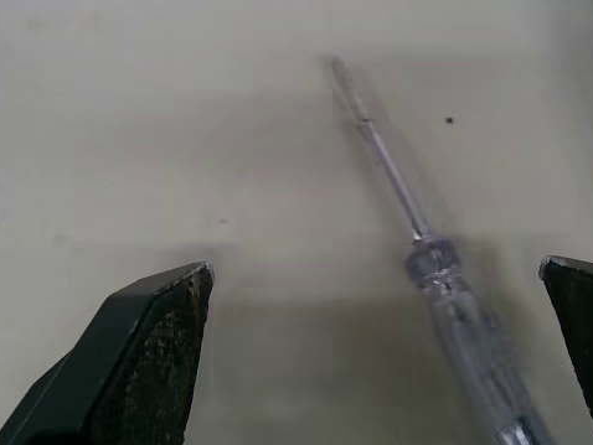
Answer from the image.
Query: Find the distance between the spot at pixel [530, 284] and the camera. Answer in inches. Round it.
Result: approximately 4 inches
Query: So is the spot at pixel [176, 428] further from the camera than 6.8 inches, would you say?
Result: nope
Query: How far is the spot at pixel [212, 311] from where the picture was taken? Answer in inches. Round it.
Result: approximately 4 inches
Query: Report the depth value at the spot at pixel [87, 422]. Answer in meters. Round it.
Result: approximately 0.06 meters
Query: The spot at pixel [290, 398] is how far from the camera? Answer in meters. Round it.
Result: approximately 0.10 meters
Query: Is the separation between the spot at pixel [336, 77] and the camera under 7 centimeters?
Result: nope
